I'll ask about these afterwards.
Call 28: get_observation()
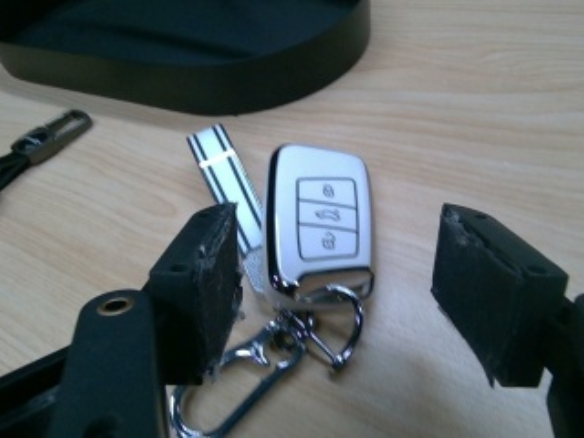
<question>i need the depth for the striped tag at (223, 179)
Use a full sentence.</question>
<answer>The distance between the lens and the striped tag at (223, 179) is 15.6 centimetres.</answer>
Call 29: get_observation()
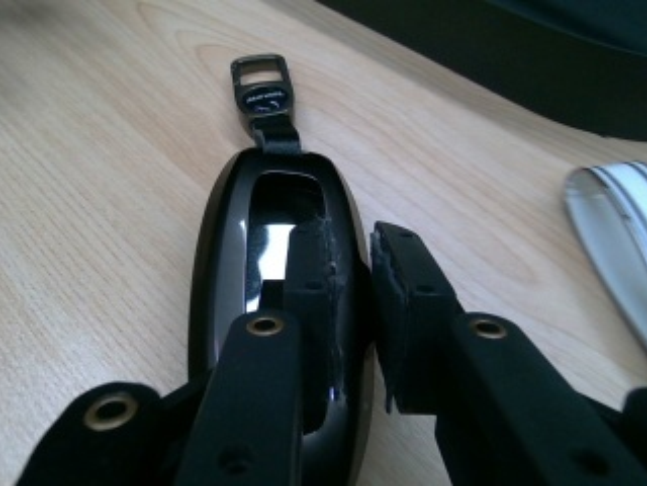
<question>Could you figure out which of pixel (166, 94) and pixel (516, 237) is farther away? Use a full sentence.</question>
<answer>Out of pixel (166, 94) and pixel (516, 237), the one further from the camera is pixel (166, 94).</answer>
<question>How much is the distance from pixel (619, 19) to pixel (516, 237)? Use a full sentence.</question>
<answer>As the crow flies, pixel (619, 19) to pixel (516, 237) is 12.5 centimetres.</answer>
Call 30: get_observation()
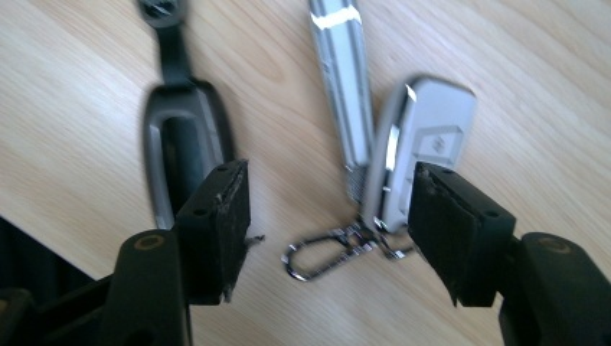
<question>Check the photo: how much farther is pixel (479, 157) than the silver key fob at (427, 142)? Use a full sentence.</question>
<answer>The offset in depth of pixel (479, 157) relative to the silver key fob at (427, 142) is 2.4 centimetres.</answer>
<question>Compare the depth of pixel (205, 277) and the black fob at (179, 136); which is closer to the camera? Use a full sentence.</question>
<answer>When pixel (205, 277) and the black fob at (179, 136) are compared by distance to the camera, the closer is pixel (205, 277).</answer>
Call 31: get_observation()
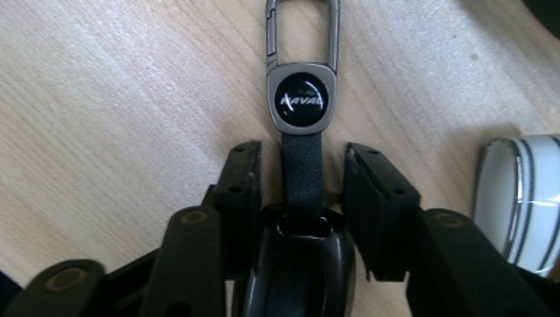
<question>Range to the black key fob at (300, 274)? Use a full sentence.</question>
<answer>As far as I can tell, the black key fob at (300, 274) is 8.5 centimetres from the camera.</answer>
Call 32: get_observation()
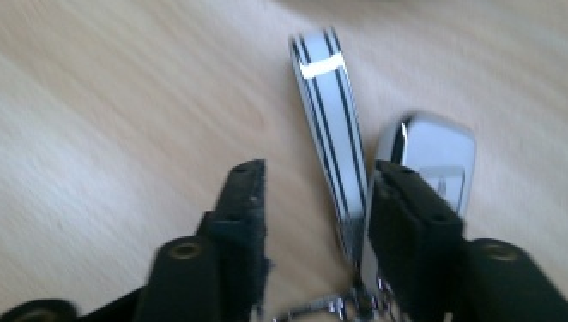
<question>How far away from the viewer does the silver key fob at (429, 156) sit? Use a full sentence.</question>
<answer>The range from the camera to the silver key fob at (429, 156) is 13.1 centimetres.</answer>
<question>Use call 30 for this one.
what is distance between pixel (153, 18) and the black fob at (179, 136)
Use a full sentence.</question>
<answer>Taking depth into account, pixel (153, 18) and the black fob at (179, 136) are 5.0 centimetres apart.</answer>
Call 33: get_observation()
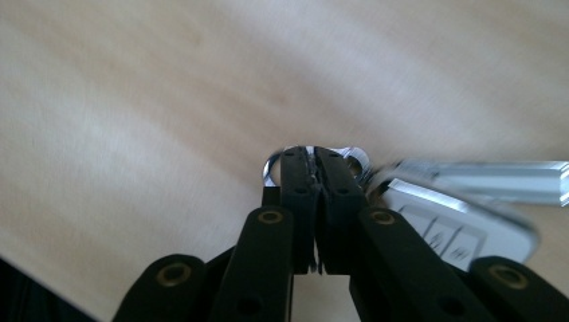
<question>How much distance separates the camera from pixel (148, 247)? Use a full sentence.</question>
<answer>The camera sees pixel (148, 247) at a depth of 13.5 centimetres.</answer>
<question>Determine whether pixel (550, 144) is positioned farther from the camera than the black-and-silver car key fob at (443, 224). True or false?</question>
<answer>true</answer>
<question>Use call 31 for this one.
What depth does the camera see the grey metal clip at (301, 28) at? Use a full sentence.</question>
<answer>The depth of the grey metal clip at (301, 28) is 9.4 centimetres.</answer>
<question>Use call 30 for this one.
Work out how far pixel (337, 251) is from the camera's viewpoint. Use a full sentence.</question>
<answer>The camera sees pixel (337, 251) at a depth of 15.3 centimetres.</answer>
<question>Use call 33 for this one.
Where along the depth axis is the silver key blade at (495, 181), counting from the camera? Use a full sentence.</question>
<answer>The z-distance from the camera to the silver key blade at (495, 181) is 13.5 centimetres.</answer>
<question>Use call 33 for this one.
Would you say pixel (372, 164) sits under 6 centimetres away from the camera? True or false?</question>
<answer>false</answer>
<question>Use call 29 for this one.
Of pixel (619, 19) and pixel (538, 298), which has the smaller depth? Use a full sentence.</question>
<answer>Comparing pixel (619, 19) with pixel (538, 298), the nearer to the camera is pixel (538, 298).</answer>
